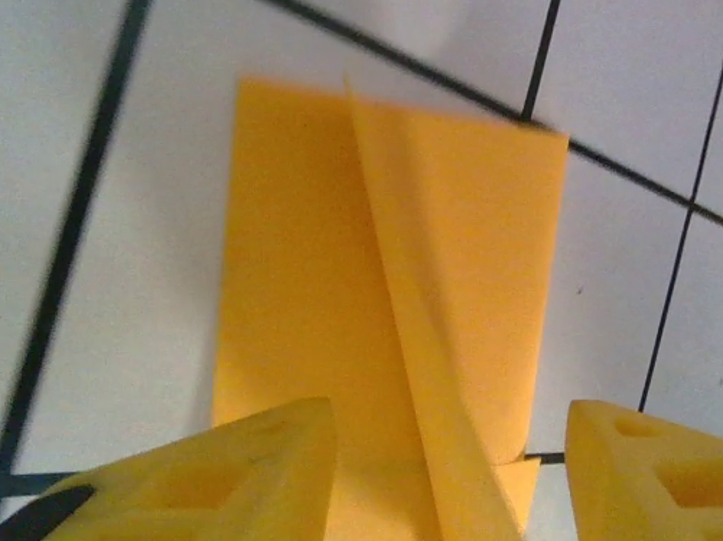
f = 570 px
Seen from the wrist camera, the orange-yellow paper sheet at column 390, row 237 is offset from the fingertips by 1.4 cm to the left.
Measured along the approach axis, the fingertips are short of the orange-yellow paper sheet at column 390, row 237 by 5.4 cm.
